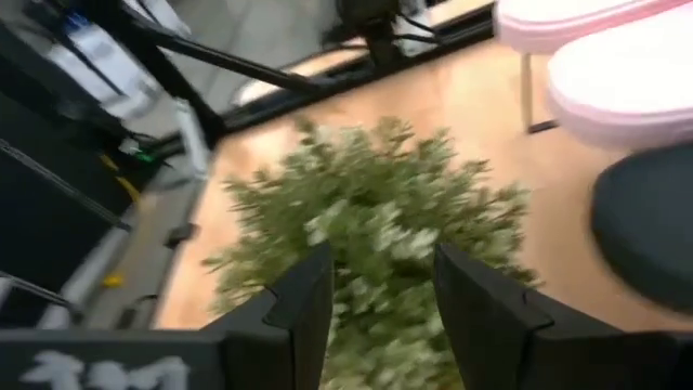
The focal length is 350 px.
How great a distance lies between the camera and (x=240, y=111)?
27.51 inches

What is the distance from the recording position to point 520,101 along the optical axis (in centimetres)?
44.8

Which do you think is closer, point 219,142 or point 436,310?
point 436,310

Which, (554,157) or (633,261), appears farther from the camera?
(554,157)

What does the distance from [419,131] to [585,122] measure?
0.328 metres

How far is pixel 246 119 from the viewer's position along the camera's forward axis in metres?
0.683

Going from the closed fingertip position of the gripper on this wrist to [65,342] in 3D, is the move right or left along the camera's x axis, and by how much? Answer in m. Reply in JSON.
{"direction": "left", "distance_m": 0.039}

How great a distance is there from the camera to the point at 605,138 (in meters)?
0.165

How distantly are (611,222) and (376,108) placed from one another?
46.2 centimetres

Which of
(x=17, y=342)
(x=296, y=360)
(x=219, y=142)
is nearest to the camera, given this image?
(x=17, y=342)

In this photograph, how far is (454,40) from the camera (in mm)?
566

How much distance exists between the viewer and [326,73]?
647mm

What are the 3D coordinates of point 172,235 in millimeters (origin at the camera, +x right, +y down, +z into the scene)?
(-290, 65, 579)

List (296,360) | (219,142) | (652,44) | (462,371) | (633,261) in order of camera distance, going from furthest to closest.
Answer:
(219,142) → (652,44) → (633,261) → (462,371) → (296,360)

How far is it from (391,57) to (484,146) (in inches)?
9.85

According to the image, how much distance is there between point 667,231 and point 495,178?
26.7cm

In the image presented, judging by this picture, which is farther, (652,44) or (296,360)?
(652,44)

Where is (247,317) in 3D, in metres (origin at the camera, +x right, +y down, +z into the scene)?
(-0.018, 0.021, 0.061)

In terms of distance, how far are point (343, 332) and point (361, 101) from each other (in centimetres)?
50.4

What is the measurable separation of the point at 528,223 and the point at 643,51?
7.71 inches

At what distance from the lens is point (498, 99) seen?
0.467 meters

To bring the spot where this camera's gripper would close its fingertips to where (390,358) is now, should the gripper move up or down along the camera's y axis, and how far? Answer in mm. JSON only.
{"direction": "down", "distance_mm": 48}

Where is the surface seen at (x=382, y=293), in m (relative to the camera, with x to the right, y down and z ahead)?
(0.015, 0.041, 0.150)

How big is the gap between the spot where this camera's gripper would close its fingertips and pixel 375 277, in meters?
0.044

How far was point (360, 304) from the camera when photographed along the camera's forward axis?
5.92 inches

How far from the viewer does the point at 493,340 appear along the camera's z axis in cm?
6.9

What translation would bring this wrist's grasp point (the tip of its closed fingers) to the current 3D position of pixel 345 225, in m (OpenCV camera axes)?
(-0.011, -0.006, 0.044)
